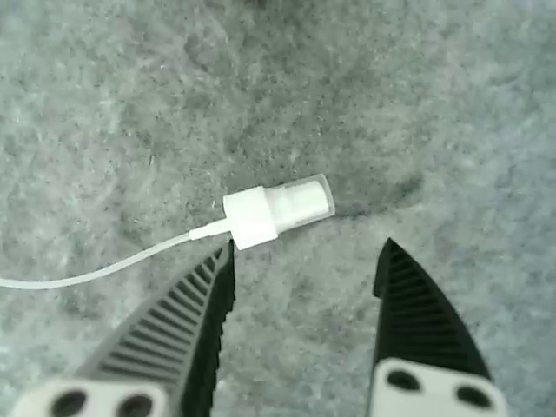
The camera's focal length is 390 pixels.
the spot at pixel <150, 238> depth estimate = 16cm
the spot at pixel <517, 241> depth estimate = 16cm
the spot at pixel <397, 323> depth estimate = 9cm
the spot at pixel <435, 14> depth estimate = 15cm
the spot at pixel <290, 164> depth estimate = 16cm
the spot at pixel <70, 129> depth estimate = 16cm
